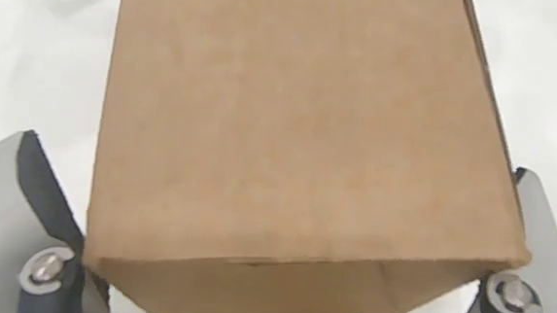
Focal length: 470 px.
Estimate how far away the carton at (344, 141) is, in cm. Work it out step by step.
Actual span ≈ 8.0 cm
Opposite edges: (100, 129), (507, 149)
Apparent span = √((507 - 100)² + (149 - 129)²) = 407 px
Distance = focal length × actual span / apparent span = 470 × 8.0 / 407 = 9.2 cm
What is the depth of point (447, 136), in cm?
9.1
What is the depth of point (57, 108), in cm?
18.4
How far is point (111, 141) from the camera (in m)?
0.087
